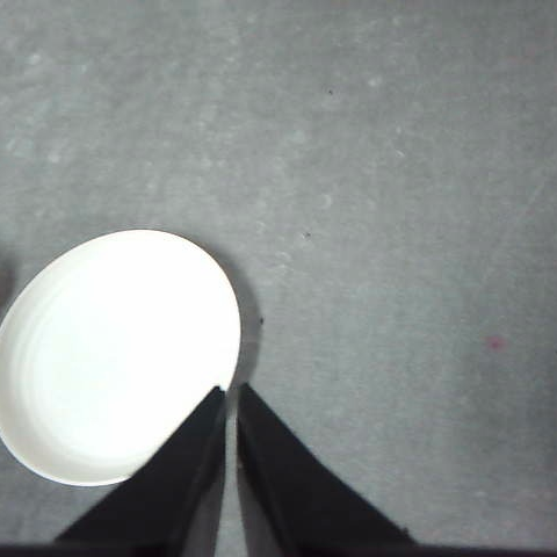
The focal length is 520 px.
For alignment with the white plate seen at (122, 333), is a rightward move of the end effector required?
No

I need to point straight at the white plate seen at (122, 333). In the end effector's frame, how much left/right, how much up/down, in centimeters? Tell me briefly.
Go 8.5 cm to the left and 12.1 cm down.

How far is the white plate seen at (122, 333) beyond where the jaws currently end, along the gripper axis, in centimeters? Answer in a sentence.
The forward offset of the white plate seen at (122, 333) from the gripper's fingertips along the gripper's pointing direction is 26.9 cm.

